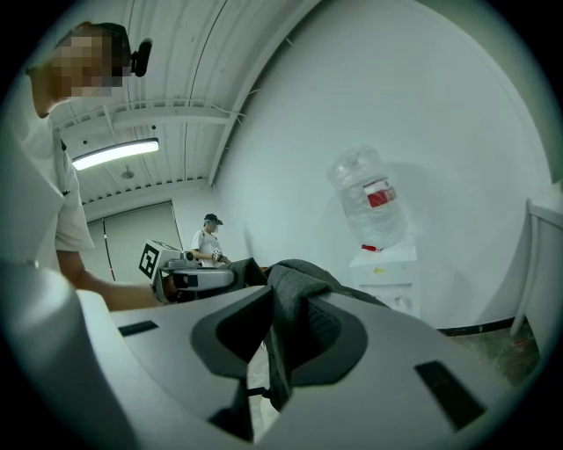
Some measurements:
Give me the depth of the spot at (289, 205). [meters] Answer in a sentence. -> Judging by eye, the spot at (289, 205) is 1.26 meters from the camera.
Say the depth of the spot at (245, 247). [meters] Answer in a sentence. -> From where the picture was taken, the spot at (245, 247) is about 2.26 meters away.
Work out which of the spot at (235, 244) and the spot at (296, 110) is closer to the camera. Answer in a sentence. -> Comparing how far the spot at (235, 244) and the spot at (296, 110) are from the camera, the nearer is the spot at (296, 110).
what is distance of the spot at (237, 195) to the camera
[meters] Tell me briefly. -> The spot at (237, 195) is at a depth of 2.11 meters.
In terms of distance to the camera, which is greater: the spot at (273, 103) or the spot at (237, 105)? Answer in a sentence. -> Of the spot at (273, 103) and the spot at (237, 105), the more remote from the camera is the spot at (237, 105).
